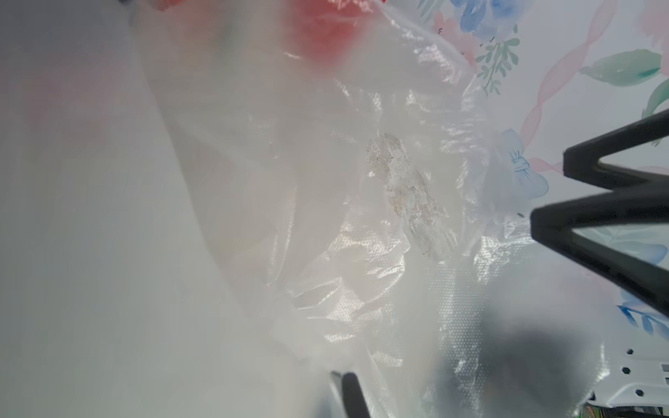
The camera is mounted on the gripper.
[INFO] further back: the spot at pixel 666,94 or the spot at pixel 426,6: The spot at pixel 426,6
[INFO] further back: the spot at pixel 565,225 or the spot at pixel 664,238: The spot at pixel 664,238
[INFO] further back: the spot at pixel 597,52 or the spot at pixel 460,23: The spot at pixel 460,23
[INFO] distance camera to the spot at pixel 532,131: 518 mm
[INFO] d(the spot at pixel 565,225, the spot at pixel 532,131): 514 mm
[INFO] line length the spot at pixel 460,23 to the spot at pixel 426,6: 85 mm
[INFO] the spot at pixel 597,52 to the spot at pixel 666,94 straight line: 109 mm
